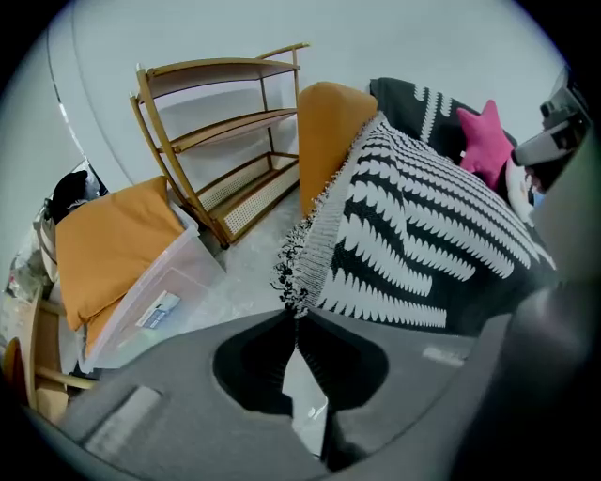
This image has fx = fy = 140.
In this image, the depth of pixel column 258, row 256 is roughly 608 millimeters.
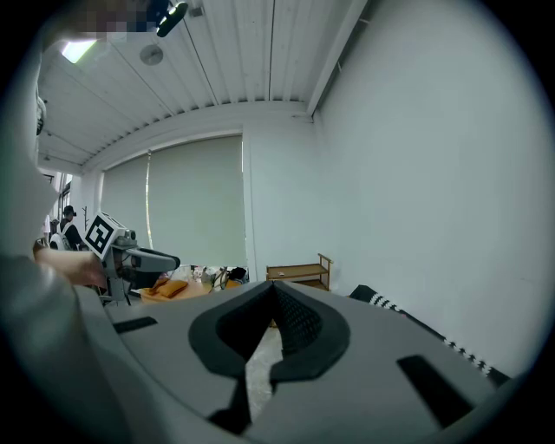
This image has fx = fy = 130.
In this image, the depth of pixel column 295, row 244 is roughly 1656 millimeters.
